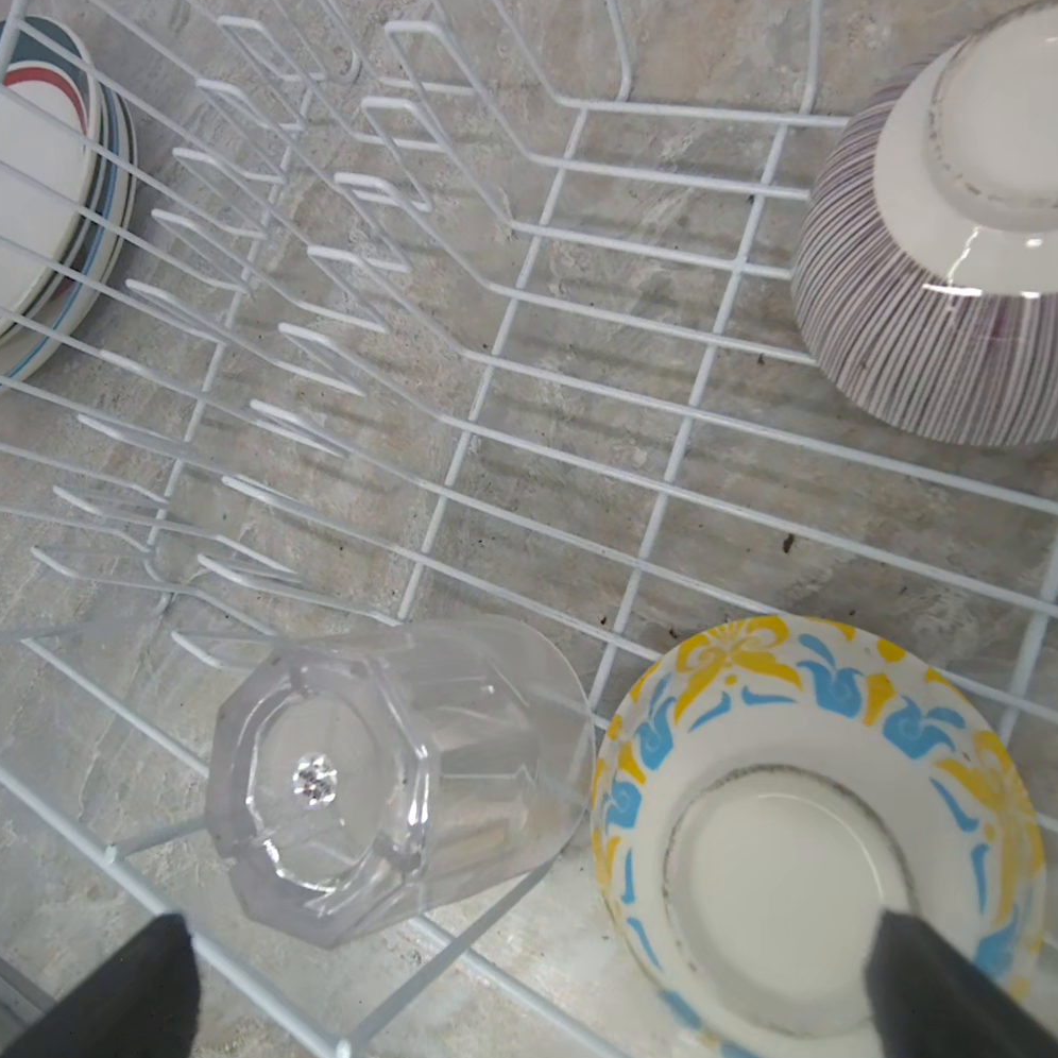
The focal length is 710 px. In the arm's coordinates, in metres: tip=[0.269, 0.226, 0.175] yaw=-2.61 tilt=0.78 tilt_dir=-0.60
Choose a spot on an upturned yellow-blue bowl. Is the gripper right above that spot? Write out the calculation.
Upturned yellow-blue bowl: pixel (783, 848)
Going straight down, the gripper lands at: (663, 850)
Gap right in the picture ≈ 0.028 m
Gap up in the picture ≈ 0.002 m
Picture right, in the arm's axes = (cos(yaw), sin(yaw)) = (cos(-2.61), sin(-2.61)) = (-0.862, -0.507)
Picture up, in the arm's axes = (-sin(yaw), cos(yaw)) = (0.507, -0.862)
Move = gap right × picture right + gap up × picture up = 0.028 × (-0.862, -0.507) + 0.002 × (0.507, -0.862) = (-0.023, -0.016) m
Goal = tip + move = (0.269, 0.226) + (-0.023, -0.016) = (0.246, 0.210) m
Length of the move = √((-0.023)² + (-0.016)²) = 0.028 m
Lined up (within 0.02 m)? 0.028 ≥ 0.02, so no
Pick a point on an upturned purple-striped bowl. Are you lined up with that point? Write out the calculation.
Upturned purple-striped bowl: pixel (1025, 240)
Going straight down, the gripper lands at: (663, 850)
Gap right in the picture ≈ 0.091 m
Gap up in the picture ≈ 0.129 m
Picture right, in the arm's axes = (cos(yaw), sin(yaw)) = (cos(-2.61), sin(-2.61)) = (-0.862, -0.507)
Picture up, in the arm's axes = (-sin(yaw), cos(yaw)) = (0.507, -0.862)
Move = gap right × picture right + gap up × picture up = 0.091 × (-0.862, -0.507) + 0.129 × (0.507, -0.862) = (-0.013, -0.157) m
Goal = tip + move = (0.269, 0.226) + (-0.013, -0.157) = (0.256, 0.069) m
Length of the move = √((-0.013)² + (-0.157)²) = 0.158 m
Lined up (within 0.02 m)? 0.158 ≥ 0.02, so no
